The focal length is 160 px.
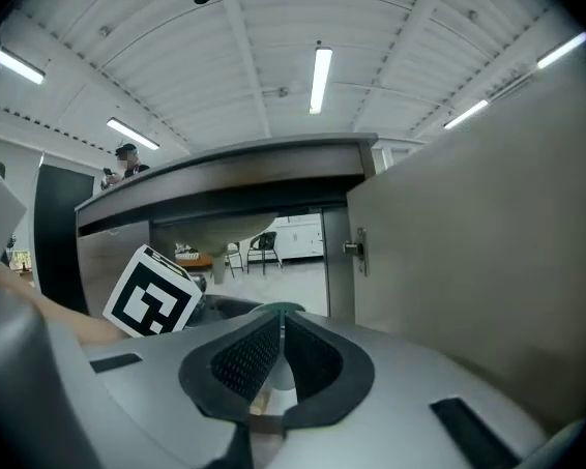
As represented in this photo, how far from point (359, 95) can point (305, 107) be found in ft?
3.302

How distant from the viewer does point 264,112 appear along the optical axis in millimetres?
2259

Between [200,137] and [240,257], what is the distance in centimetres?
277.9

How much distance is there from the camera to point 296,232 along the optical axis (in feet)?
9.338

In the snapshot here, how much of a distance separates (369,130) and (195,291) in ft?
14.268

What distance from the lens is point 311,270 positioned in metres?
2.418

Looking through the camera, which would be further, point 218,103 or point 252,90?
point 218,103

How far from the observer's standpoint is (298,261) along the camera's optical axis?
3.102 metres

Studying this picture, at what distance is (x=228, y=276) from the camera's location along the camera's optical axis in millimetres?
2439

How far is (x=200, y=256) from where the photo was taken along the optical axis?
2703 mm

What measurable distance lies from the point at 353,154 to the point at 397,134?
451.8 centimetres

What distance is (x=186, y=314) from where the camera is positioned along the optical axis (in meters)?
0.102

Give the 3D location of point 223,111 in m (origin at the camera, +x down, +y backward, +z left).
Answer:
(-2.213, -2.221, 1.233)

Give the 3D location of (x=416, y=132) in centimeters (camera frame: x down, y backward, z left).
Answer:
(-249.9, -288.5, -306.9)

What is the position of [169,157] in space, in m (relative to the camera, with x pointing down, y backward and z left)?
(-2.026, -3.210, 3.247)

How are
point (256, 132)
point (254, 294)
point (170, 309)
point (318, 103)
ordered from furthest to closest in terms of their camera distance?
point (256, 132)
point (318, 103)
point (254, 294)
point (170, 309)

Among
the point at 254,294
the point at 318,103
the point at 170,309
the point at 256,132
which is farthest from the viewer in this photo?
the point at 256,132

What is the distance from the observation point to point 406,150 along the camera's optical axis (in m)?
3.510

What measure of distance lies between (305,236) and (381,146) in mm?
3103

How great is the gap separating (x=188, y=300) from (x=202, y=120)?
3.530 m

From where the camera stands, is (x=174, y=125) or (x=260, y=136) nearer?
(x=174, y=125)

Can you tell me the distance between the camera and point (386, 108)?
2.384 m

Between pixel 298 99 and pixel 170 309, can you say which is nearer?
pixel 170 309
